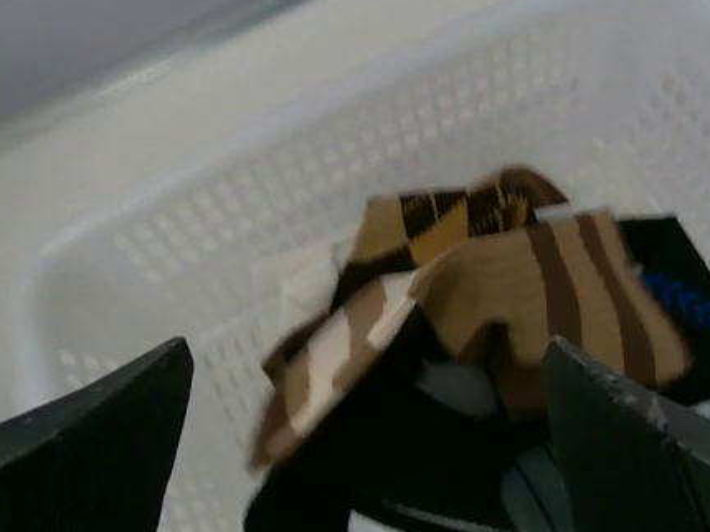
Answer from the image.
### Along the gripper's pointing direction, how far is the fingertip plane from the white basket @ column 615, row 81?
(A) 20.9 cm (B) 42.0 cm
A

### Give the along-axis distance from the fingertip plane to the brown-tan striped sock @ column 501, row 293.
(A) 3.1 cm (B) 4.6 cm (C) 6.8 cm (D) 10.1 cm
C

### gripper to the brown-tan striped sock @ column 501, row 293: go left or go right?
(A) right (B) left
A

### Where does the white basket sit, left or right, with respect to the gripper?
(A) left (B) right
B

